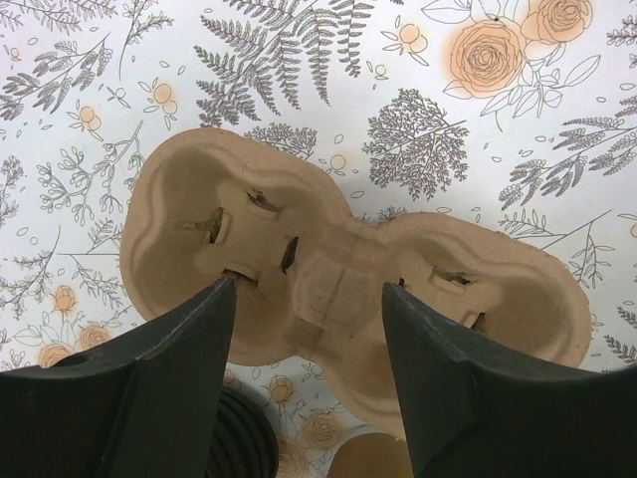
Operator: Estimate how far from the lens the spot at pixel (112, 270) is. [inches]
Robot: 10.8
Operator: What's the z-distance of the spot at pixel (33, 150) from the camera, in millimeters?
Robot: 273
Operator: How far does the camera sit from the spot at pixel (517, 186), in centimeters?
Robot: 21.9
